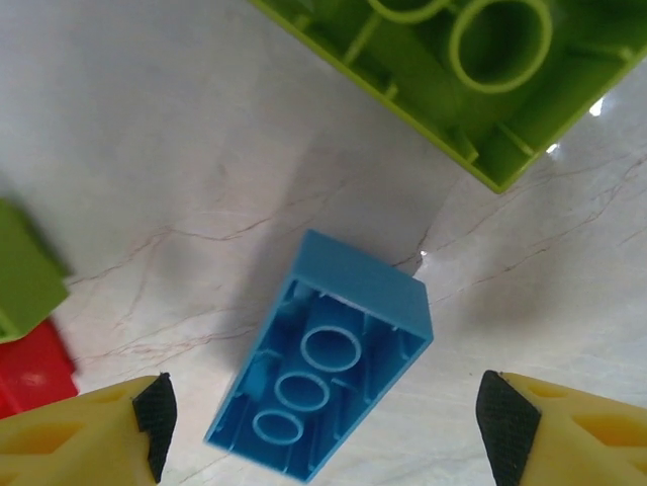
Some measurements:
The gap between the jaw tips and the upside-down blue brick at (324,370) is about 0.6cm.
